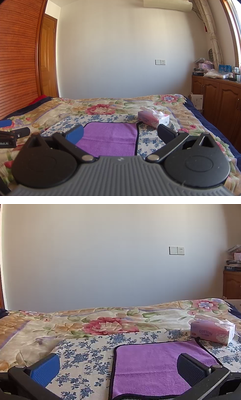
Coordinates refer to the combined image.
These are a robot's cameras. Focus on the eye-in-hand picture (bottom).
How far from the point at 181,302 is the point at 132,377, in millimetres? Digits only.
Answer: 840
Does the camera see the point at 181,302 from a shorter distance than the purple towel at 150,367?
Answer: No
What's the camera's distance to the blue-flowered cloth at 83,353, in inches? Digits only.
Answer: 21.5
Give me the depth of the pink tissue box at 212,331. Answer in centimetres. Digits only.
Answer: 56.2
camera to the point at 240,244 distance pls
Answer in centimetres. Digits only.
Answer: 177.8
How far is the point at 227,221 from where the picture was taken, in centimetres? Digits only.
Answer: 173.0
